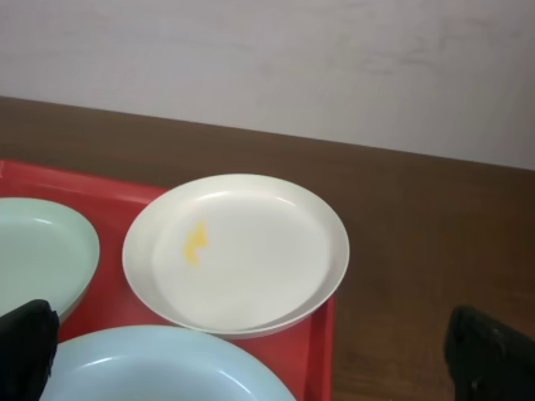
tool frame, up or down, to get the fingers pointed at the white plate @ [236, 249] Down
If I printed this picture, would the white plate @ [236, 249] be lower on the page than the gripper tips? No
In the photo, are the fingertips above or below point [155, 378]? Above
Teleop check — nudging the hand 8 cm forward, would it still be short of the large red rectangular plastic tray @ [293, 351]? Yes
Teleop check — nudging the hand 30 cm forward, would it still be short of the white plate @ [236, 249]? No
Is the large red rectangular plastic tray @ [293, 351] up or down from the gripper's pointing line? Down
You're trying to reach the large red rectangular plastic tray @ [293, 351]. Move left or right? Right
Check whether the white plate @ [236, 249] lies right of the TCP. No
